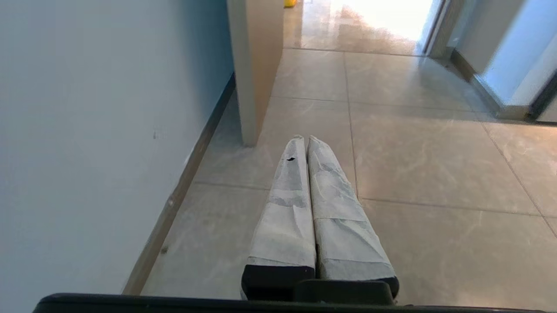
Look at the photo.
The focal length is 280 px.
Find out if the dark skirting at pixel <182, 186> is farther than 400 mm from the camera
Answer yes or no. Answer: Yes
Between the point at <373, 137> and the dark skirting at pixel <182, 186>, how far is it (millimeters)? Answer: Around 810 mm
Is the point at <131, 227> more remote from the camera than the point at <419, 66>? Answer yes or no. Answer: No
